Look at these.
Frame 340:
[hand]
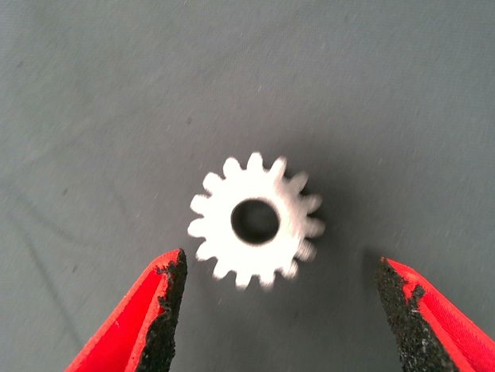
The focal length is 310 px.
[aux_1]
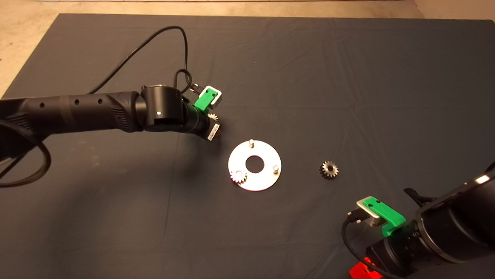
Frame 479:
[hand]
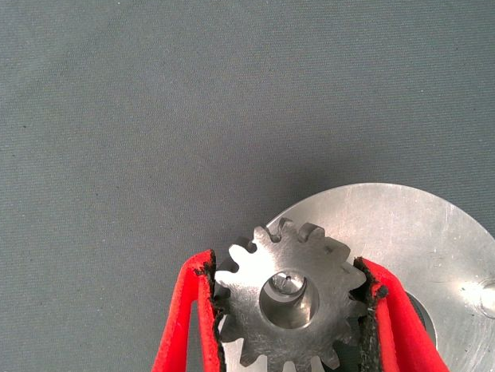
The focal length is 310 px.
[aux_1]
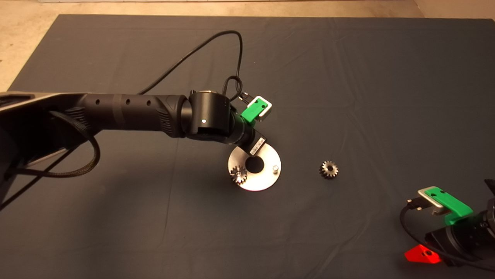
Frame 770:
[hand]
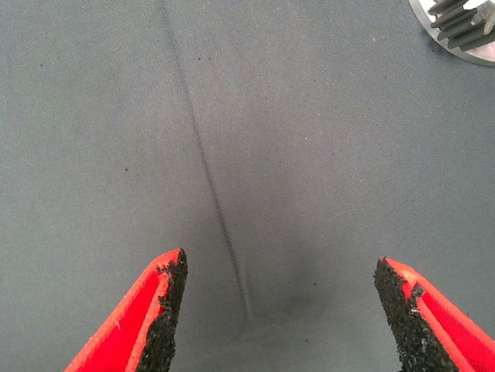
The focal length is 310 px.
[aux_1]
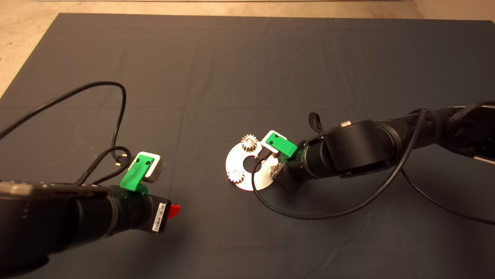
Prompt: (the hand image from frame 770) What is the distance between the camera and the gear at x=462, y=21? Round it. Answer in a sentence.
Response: Looking through the camera, the gear at x=462, y=21 is about 6 in away.

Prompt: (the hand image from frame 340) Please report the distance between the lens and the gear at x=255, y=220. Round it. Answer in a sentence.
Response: The gear at x=255, y=220 appears at a camera distance of 5 in.

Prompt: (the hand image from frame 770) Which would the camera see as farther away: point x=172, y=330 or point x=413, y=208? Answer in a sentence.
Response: When point x=172, y=330 and point x=413, y=208 are compared by camera distance, the farther is point x=413, y=208.

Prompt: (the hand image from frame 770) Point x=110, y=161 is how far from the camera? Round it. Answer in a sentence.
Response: Seen from the camera, point x=110, y=161 lies at a depth of 7 in.

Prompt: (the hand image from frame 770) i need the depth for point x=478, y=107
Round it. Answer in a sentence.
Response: Point x=478, y=107 appears at a camera distance of 7 in.

